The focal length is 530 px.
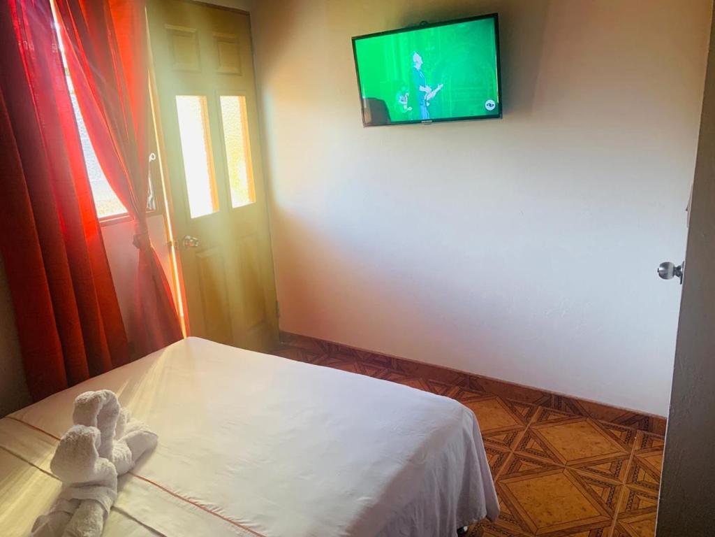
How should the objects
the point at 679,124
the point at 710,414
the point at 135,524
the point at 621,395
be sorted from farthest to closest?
the point at 621,395 > the point at 679,124 > the point at 135,524 > the point at 710,414

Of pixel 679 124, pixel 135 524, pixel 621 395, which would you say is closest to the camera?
pixel 135 524

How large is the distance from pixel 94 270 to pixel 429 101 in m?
1.71

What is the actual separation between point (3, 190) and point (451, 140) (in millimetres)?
1936

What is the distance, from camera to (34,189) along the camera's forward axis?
79.9 inches

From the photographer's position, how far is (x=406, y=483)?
1.50 metres

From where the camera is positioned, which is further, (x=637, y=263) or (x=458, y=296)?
(x=458, y=296)

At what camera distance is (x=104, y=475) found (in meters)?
1.47

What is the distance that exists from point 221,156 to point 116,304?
3.52 ft

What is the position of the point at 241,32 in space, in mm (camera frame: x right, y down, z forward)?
(-670, -1358, 3082)

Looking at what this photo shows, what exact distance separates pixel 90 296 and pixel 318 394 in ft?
3.51

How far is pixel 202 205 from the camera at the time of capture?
303cm

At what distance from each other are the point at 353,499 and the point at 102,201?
5.92 feet

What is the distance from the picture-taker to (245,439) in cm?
172

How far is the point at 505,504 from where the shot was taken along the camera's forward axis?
2.12 metres

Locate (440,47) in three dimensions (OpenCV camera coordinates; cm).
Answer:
(38, -102, 247)

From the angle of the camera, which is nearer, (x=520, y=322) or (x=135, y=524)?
(x=135, y=524)

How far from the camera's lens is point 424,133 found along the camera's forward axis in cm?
274

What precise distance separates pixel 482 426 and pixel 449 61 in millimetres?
1757

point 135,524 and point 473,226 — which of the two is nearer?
point 135,524

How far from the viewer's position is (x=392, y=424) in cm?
173

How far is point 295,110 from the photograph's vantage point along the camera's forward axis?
10.3 ft

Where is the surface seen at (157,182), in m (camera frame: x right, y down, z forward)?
(-1.01, -0.44, 2.71)
